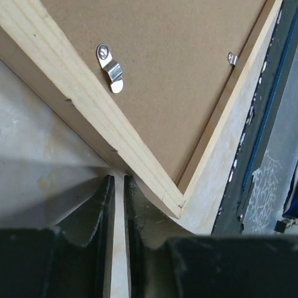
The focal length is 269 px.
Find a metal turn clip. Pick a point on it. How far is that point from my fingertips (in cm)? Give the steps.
Where the fingertips would meet: pixel (119, 184), depth ≈ 14.9 cm
Metal turn clip: pixel (109, 66), depth ≈ 12.3 cm
Ahead = object depth − fingertip depth = 12.3 − 14.9 = -2.6 cm
Right of the fingertips ≈ -0.4 cm
Down from the fingertips ≈ -5.7 cm
Total distance = √(ahead² + right² + down²) = √((-2.6)² + (-0.4)² + (-5.7)²) = 6.3 cm
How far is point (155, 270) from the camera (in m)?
0.05
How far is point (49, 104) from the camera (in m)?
0.11
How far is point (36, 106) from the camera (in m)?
0.11
